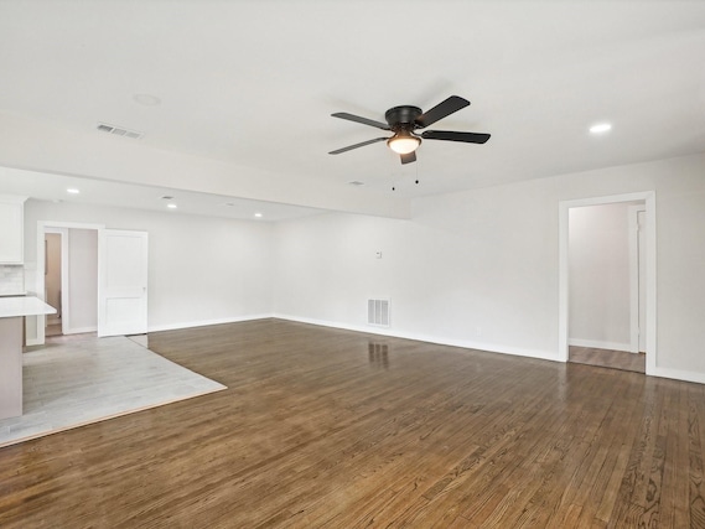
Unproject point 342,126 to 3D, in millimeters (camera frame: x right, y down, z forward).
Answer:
(-95, -1294, 3366)

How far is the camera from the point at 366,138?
145 inches

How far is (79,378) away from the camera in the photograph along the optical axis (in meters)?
4.45

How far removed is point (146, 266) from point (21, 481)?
19.5ft

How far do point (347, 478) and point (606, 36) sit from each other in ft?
10.3

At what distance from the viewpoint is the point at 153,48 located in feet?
7.04

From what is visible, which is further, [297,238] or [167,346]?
[297,238]

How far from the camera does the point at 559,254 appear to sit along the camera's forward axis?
5305 mm

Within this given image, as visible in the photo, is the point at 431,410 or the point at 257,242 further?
the point at 257,242

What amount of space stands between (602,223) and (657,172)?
5.73 feet

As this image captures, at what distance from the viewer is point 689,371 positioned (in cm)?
442

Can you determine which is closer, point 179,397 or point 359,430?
point 359,430

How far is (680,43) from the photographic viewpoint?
2168 mm

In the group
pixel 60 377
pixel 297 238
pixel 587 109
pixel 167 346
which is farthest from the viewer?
pixel 297 238

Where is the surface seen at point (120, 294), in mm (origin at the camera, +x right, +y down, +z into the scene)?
(-4784, 614, 7278)

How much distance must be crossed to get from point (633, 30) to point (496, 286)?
429 centimetres

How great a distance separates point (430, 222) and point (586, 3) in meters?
4.93

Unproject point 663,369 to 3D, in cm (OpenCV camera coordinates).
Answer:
(390, 132, 458)

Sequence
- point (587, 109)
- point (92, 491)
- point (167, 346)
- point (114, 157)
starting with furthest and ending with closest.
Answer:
point (167, 346) > point (114, 157) > point (587, 109) > point (92, 491)

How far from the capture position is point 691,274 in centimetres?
441

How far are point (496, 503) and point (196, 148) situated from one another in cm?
413

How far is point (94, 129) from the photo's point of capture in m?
3.35

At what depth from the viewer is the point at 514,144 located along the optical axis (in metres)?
3.91
